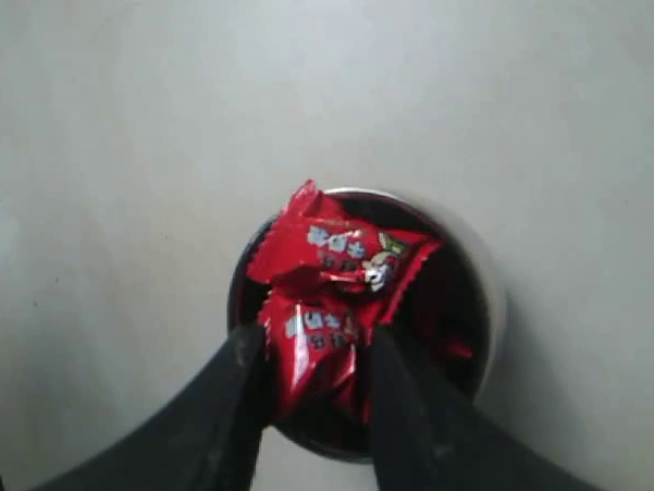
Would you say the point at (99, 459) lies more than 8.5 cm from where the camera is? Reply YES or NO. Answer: NO.
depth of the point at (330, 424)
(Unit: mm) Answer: Approx. 132 mm.
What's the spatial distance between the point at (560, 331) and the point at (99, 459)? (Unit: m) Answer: Approx. 0.16 m.
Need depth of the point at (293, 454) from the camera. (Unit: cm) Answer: Approx. 22 cm.
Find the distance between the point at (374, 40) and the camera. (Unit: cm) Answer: Approx. 22 cm.
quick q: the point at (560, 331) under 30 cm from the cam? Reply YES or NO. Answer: YES.
